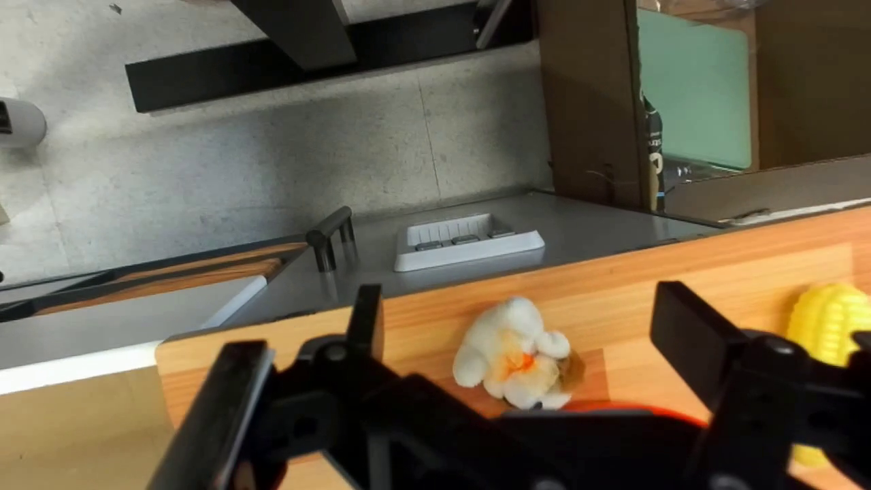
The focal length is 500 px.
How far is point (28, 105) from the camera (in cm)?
75.2
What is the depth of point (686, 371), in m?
0.14
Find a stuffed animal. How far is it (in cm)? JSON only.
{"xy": [501, 344], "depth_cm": 21.3}
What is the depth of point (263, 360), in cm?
10.5
